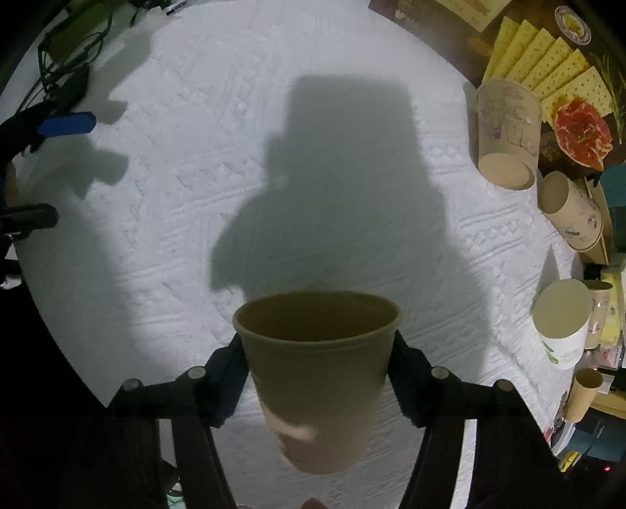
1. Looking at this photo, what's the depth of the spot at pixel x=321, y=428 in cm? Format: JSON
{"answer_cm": 8}
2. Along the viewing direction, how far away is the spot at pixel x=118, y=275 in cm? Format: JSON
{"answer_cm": 12}
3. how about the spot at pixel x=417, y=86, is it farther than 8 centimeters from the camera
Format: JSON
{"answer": true}
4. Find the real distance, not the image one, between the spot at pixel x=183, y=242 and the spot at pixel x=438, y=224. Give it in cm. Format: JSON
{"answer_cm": 17}
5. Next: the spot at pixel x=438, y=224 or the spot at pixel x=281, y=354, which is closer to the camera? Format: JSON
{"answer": "spot at pixel x=281, y=354"}
